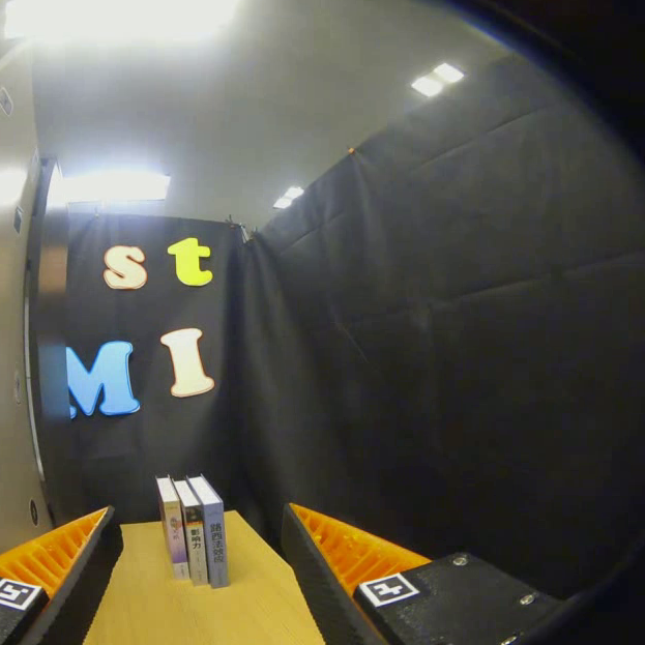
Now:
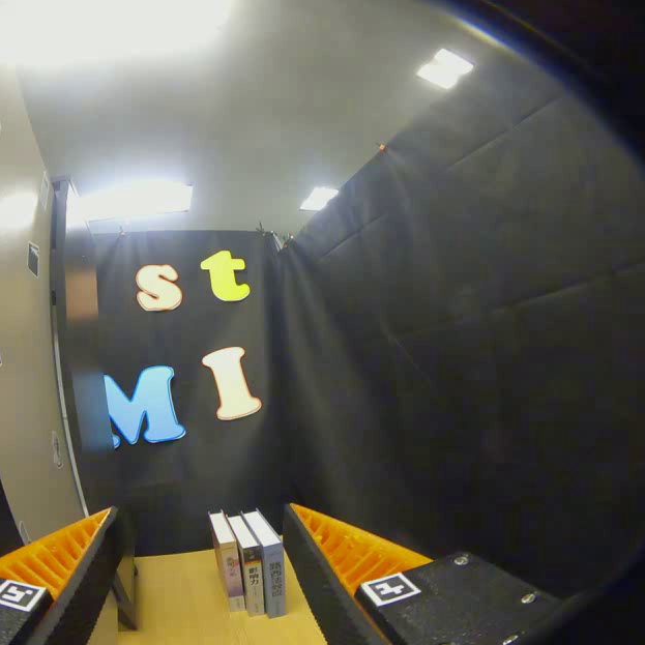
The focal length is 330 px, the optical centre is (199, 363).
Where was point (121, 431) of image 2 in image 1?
[78, 402]
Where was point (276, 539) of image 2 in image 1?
[218, 502]
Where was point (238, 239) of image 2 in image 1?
[207, 228]
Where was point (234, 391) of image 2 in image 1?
[189, 370]
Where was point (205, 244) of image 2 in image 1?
[174, 231]
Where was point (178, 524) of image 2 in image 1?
[128, 493]
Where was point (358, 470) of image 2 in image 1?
[303, 451]
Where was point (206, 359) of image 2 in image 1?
[164, 338]
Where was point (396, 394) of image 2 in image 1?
[341, 379]
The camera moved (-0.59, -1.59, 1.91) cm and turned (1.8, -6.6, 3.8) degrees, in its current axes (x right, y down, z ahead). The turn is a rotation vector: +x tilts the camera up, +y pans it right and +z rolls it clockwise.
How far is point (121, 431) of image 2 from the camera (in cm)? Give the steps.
Match in image 1: (78, 402)
Lens distortion: too large to triangulate
Depth by eye: about 35.2 cm
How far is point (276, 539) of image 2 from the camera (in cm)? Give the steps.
Match in image 1: (218, 502)
Lens distortion: too large to triangulate
Depth by eye: about 15.1 cm
